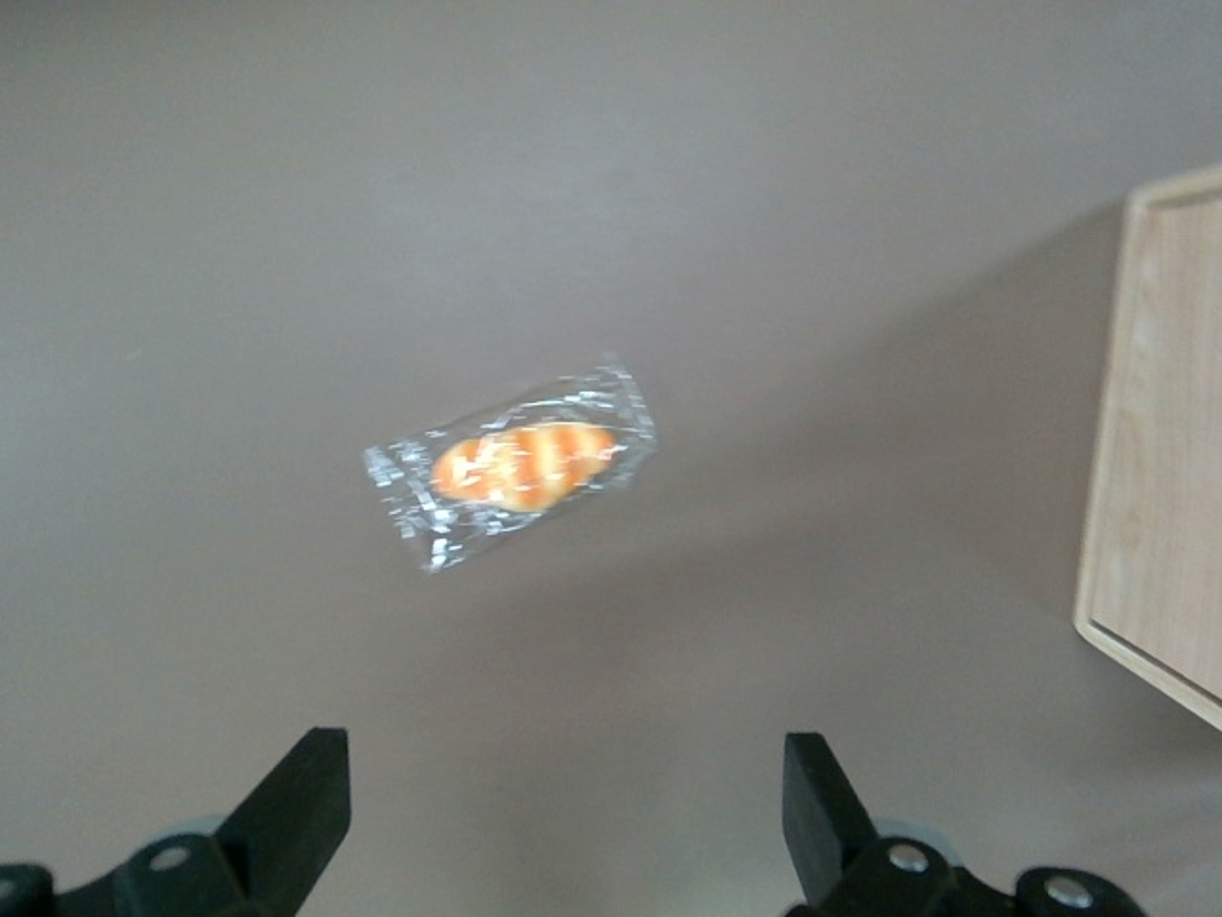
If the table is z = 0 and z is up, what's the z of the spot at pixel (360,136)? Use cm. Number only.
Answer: 0.0
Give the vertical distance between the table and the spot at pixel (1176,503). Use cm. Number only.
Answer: 8.7
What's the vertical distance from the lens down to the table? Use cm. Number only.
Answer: 54.7
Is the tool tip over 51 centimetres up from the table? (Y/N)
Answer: N
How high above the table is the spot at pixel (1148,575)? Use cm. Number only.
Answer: 7.0
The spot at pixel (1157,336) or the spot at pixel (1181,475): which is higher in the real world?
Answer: spot at pixel (1181,475)
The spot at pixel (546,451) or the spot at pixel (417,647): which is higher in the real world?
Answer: spot at pixel (546,451)
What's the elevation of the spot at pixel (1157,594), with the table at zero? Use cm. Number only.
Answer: 8.0
